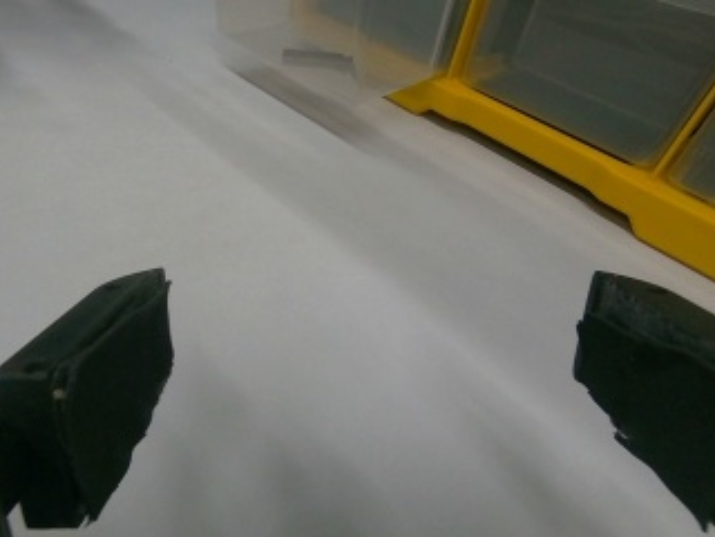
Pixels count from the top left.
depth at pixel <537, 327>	18.6 cm
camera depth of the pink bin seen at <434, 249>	not in view
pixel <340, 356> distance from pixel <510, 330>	6.6 cm
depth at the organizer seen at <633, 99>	23.5 cm
